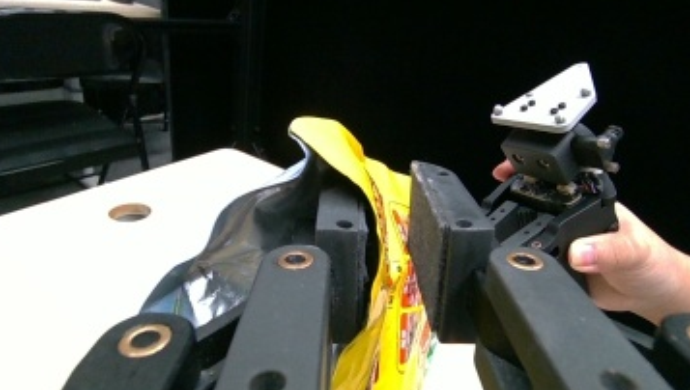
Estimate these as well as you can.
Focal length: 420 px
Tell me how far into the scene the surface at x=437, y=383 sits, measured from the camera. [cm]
36.1 cm.
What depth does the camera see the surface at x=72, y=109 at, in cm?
134.3 cm.
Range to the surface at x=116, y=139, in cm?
120.7 cm.
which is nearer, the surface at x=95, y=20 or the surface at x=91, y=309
The surface at x=91, y=309.
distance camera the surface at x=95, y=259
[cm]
44.2 cm.
